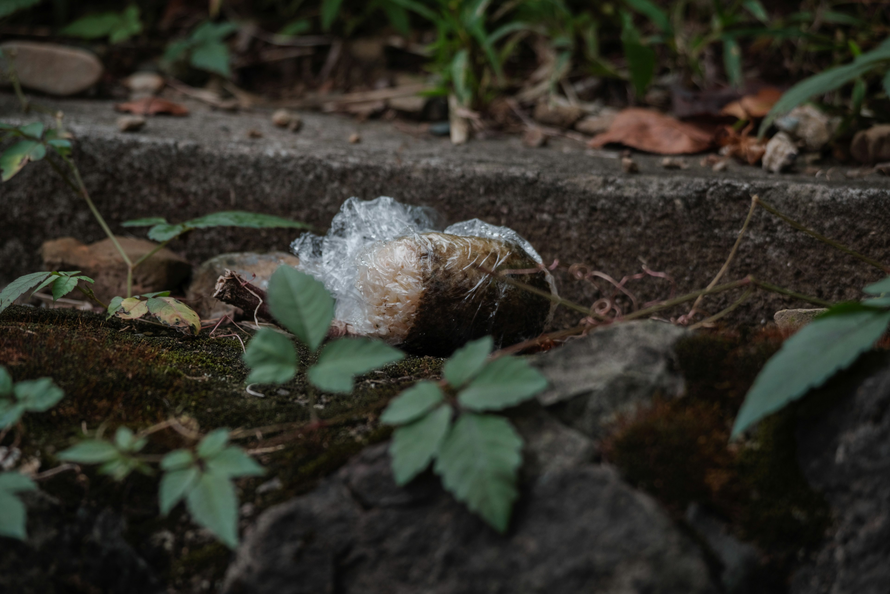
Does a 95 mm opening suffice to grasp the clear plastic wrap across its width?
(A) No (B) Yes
(B) Yes
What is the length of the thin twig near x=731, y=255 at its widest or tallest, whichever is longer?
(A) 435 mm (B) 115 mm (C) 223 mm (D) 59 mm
(D) 59 mm
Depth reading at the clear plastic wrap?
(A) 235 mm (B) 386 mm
(B) 386 mm
